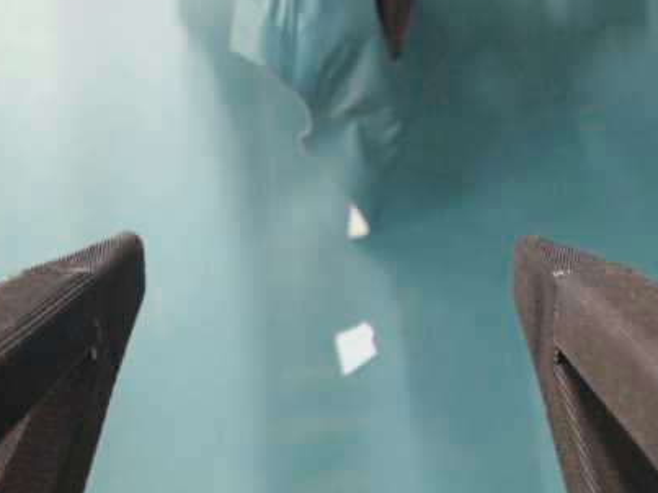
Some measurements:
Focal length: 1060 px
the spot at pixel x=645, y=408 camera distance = 104 mm.
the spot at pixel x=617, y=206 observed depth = 356 mm.
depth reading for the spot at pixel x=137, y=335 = 348 mm.
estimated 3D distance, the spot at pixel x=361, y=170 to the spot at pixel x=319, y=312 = 53 mm.
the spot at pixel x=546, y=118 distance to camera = 364 mm.
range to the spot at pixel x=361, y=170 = 324 mm.
